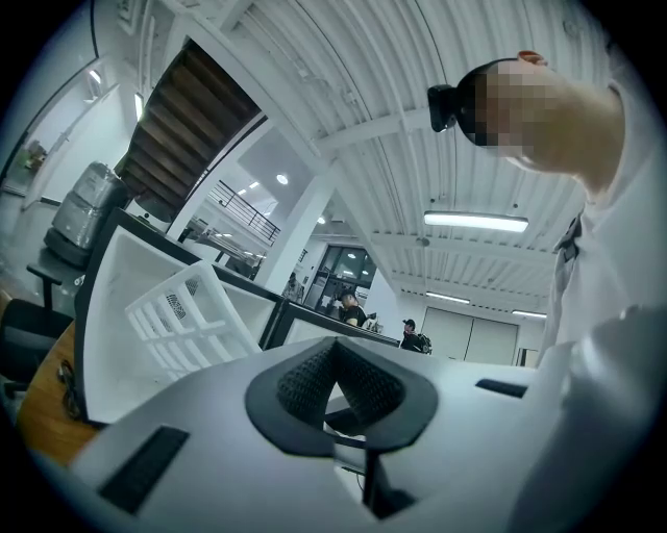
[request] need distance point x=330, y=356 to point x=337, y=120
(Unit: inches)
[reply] 76.1
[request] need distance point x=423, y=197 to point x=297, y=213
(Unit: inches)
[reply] 60.2
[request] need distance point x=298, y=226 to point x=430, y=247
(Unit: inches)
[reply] 83.7
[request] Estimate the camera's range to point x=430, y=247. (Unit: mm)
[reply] 2354
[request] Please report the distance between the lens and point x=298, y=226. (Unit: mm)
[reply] 1469
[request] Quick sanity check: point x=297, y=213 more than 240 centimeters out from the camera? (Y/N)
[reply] N
